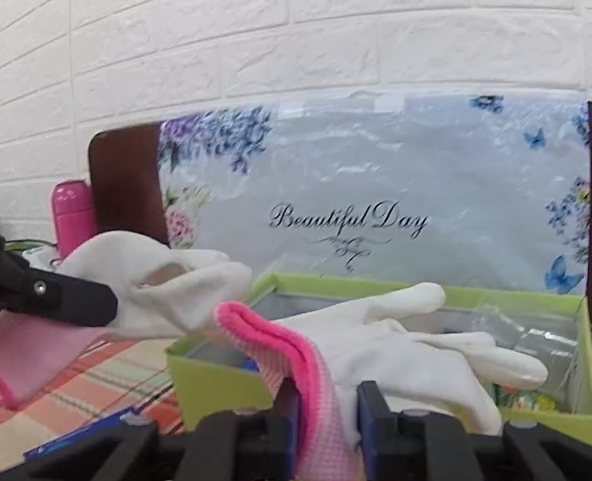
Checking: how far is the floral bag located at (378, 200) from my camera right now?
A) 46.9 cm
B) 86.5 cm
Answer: A
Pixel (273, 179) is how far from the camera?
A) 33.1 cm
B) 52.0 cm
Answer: B
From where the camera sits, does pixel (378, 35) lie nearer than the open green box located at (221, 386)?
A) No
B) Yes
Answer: A
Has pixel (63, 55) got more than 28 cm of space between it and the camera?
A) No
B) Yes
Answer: B
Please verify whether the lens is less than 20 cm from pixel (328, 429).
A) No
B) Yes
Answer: B
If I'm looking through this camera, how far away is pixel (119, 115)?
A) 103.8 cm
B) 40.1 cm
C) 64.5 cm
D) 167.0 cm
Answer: C
